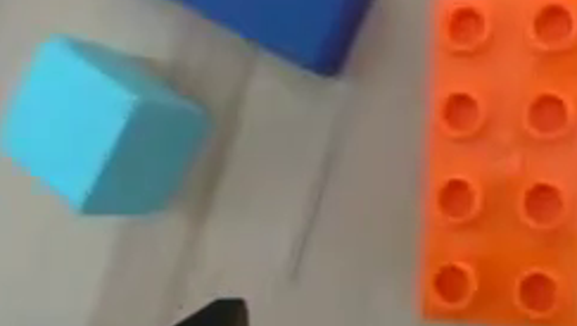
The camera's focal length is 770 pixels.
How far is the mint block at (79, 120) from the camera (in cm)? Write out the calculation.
True span ≈ 4.2 cm
Opposite edges: (20, 88), (185, 178)
Span in pixels = √((185 − 20)² + (178 − 88)²) = 188 px
Depth = focal length × true span / span in pixels = 770 × 4.2 / 188 = 17.2 cm
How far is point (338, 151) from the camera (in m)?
0.175
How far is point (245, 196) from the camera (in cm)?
18.4
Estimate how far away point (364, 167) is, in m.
0.173
